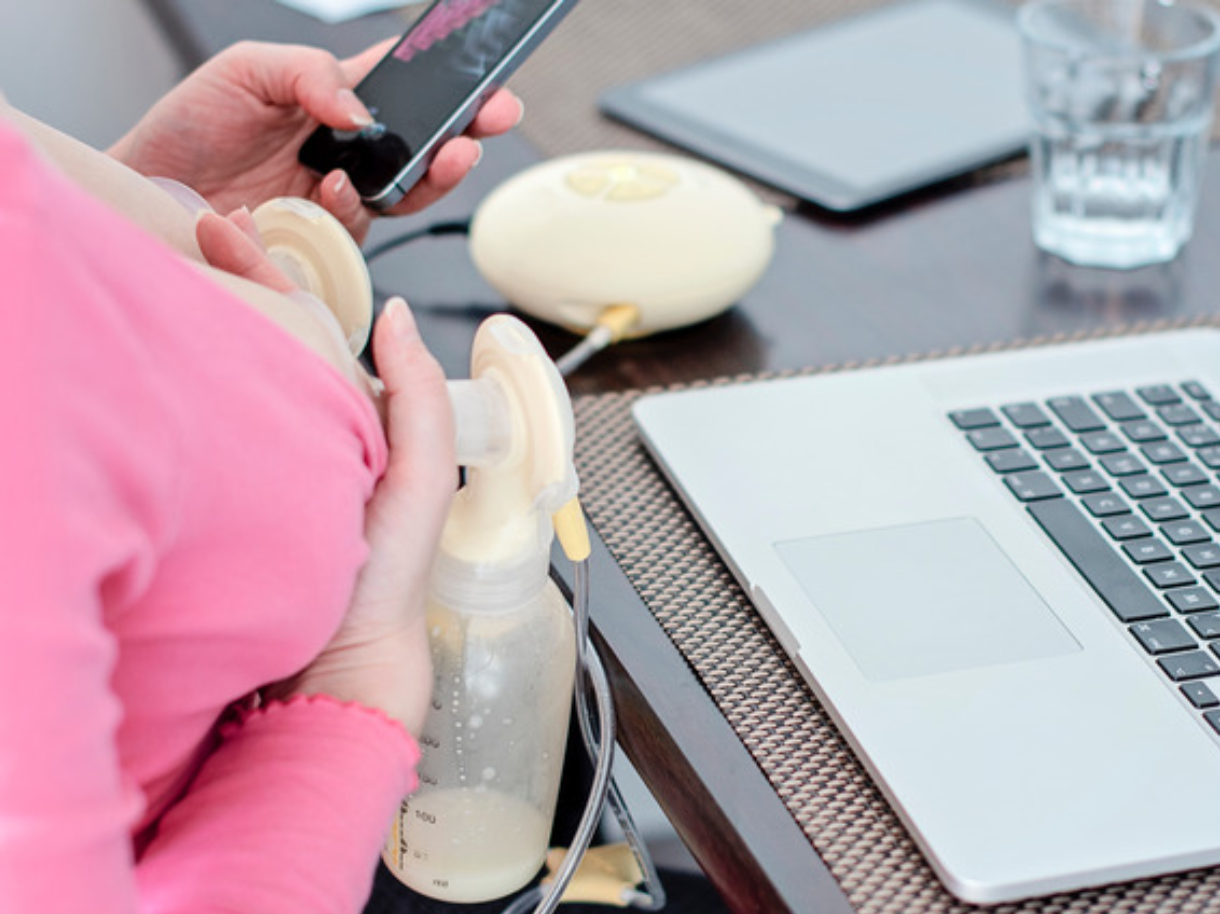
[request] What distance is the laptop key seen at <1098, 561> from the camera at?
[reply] approx. 1.035 meters
